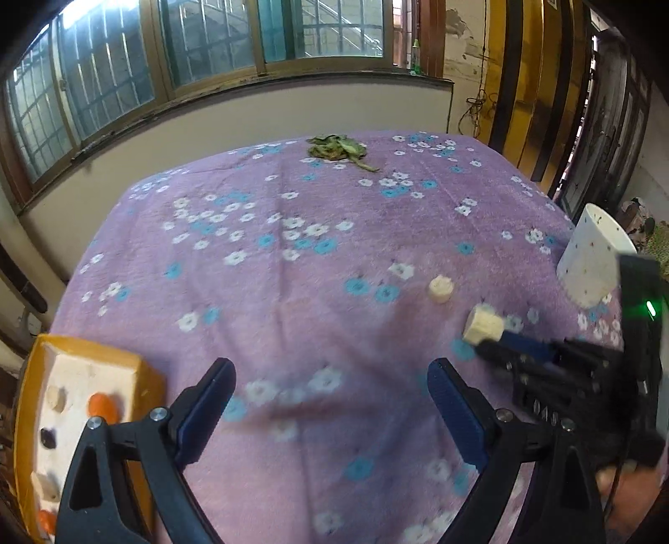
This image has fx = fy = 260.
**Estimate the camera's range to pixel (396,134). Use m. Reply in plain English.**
The photo places pixel (396,134) at a depth of 0.487m.

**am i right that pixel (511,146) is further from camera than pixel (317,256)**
Yes.

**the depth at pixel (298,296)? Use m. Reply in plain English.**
By my estimate, pixel (298,296) is 0.236m from the camera.

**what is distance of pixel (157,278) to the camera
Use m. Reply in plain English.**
By my estimate, pixel (157,278) is 0.266m from the camera.

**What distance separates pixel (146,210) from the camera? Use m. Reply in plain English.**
The z-distance from the camera to pixel (146,210) is 0.358m.

